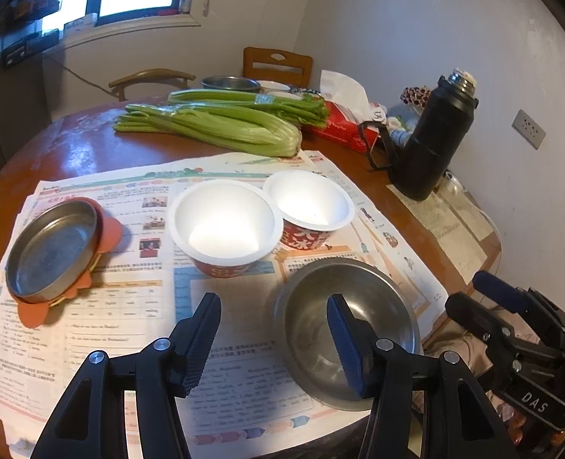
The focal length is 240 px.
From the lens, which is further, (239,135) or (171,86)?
(171,86)

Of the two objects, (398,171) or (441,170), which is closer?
(441,170)

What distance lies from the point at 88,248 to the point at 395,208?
461 millimetres

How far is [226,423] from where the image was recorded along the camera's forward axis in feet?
0.451

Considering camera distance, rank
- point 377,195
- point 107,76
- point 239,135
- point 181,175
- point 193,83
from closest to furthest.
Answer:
1. point 181,175
2. point 239,135
3. point 377,195
4. point 107,76
5. point 193,83

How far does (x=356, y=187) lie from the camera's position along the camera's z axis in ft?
1.355

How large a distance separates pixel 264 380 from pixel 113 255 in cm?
20.3

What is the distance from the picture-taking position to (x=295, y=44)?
118.5 cm

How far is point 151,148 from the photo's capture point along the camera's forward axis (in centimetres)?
36.7

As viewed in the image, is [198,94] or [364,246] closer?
[364,246]

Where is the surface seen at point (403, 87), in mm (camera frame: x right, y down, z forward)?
(497, -583, 748)

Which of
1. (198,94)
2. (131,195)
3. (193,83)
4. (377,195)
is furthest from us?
(193,83)

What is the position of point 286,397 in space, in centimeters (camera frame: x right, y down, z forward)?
(0.5, 14.2, 16.4)

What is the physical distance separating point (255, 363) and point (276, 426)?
0.061 meters

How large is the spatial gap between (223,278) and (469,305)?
21.4cm

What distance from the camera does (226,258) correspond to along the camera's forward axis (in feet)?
0.607

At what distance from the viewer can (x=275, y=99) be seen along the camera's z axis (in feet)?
1.421

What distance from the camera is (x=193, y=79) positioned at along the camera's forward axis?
38.58 inches

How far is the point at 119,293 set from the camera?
0.187 m

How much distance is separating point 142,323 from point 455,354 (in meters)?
0.227

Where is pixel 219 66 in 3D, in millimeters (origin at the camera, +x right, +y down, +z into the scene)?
(-360, -962, 1114)

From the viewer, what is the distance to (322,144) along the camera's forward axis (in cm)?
50.9

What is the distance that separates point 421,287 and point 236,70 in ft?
4.767
